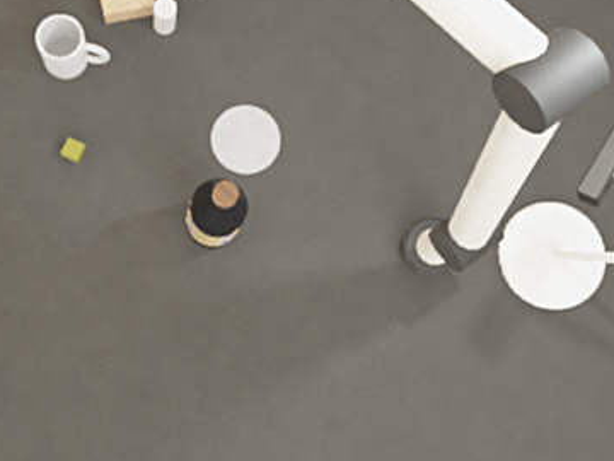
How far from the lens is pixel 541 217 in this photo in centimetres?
151.0

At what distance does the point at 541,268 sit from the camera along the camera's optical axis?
1.501 m

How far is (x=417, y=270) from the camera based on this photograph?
1.457 metres

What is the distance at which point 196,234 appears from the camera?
1.346 m

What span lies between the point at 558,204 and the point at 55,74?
0.791 meters

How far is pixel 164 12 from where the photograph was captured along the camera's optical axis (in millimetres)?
1398

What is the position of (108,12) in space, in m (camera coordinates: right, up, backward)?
(-0.298, 0.328, -1.417)

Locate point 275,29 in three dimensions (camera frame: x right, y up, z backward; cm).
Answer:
(-4.9, 31.3, -149.8)

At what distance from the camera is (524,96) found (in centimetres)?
85.3

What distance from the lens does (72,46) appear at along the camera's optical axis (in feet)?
4.726

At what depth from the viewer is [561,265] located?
1506 mm

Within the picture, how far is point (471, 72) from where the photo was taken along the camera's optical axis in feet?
5.049

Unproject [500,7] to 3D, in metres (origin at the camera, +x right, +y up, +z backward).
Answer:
(0.170, 0.197, -0.866)
